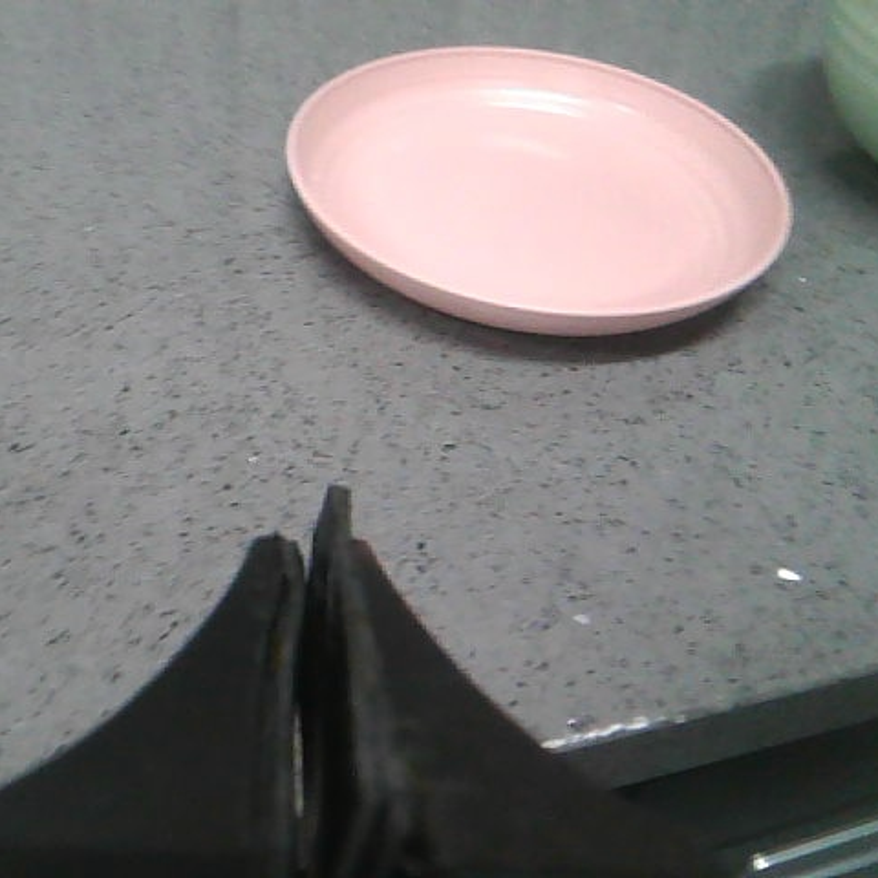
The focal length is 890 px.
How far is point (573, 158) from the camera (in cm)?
40.8
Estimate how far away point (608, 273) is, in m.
0.347
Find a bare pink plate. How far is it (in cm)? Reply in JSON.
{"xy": [527, 191], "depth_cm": 38.9}
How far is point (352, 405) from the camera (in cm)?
29.7
